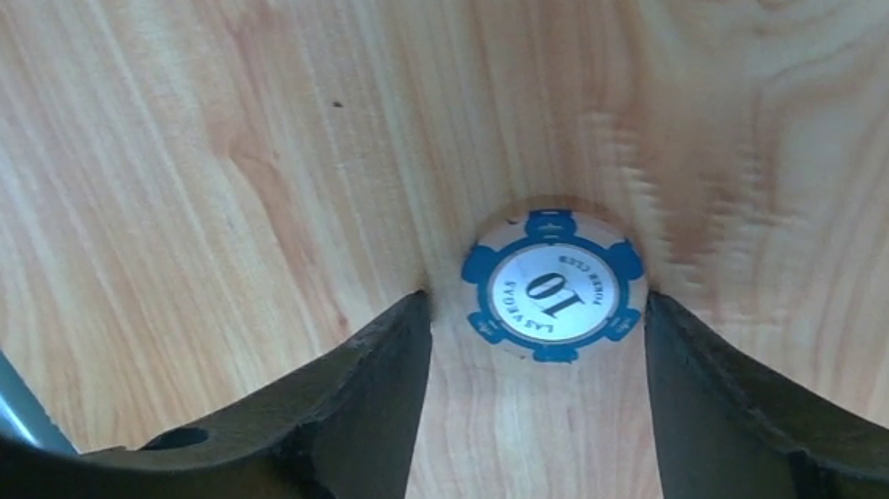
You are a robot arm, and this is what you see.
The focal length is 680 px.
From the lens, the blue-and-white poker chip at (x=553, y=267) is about 13.9 cm away.
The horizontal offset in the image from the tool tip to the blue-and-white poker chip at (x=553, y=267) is 0.4 cm right.
